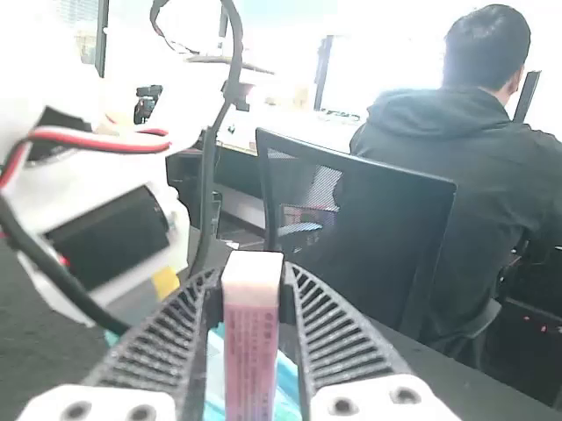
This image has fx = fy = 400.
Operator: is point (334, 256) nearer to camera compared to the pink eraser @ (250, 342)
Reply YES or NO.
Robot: NO.
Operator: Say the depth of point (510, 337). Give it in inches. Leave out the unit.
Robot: 48.5
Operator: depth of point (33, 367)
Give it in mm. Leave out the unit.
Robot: 331
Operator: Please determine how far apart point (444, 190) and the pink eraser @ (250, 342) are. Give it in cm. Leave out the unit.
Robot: 52.4
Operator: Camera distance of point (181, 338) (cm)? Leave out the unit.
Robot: 9.2
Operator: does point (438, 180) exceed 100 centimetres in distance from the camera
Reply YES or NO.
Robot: NO.
